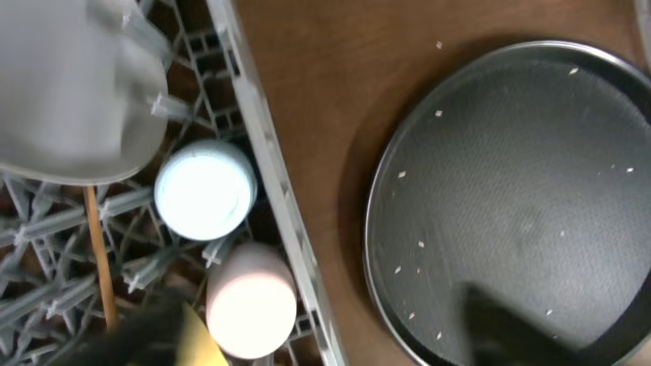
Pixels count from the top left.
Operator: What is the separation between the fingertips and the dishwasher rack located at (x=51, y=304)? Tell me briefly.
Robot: About 30.3 centimeters from the dishwasher rack.
